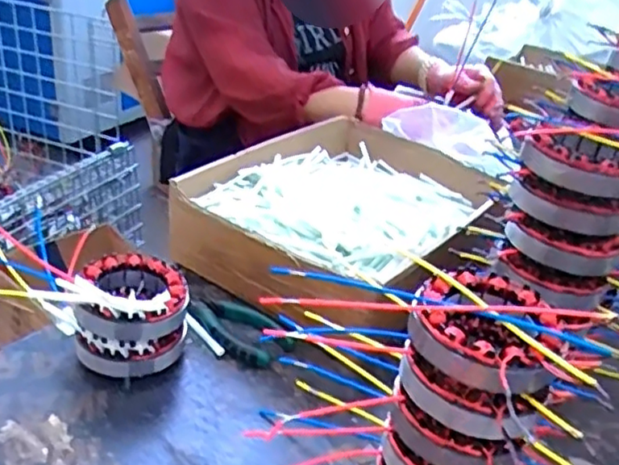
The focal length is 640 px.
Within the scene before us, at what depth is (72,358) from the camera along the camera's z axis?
19.83 inches

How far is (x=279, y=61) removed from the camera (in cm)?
96.3

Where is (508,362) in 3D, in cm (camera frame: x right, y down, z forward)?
(10.3, 6.7, 33.1)

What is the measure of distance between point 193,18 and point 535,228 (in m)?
0.644

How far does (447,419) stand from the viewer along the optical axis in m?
0.357

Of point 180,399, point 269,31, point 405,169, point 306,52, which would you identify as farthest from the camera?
point 306,52

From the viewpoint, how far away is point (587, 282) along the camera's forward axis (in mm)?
482

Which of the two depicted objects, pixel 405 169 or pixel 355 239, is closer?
pixel 355 239

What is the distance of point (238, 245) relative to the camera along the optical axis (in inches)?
22.76

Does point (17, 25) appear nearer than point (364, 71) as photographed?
No

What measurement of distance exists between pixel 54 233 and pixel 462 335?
1.051 metres

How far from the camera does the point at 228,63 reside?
3.206 ft

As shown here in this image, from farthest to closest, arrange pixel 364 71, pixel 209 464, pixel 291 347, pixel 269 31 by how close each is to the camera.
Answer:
pixel 364 71 > pixel 269 31 > pixel 291 347 > pixel 209 464

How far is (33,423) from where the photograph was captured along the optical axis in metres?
0.453

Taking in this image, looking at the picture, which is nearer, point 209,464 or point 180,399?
point 209,464

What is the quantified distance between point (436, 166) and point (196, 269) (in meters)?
0.352

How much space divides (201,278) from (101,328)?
176 mm

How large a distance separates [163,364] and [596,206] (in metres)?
0.343

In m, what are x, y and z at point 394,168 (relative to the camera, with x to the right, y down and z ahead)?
(0.108, -0.081, 0.813)

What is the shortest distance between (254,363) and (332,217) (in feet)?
0.495

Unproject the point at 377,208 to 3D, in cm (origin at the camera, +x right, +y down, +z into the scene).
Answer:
(6.8, -2.4, 63.6)

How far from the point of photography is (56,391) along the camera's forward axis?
19.06 inches

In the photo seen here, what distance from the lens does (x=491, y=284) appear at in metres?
0.393
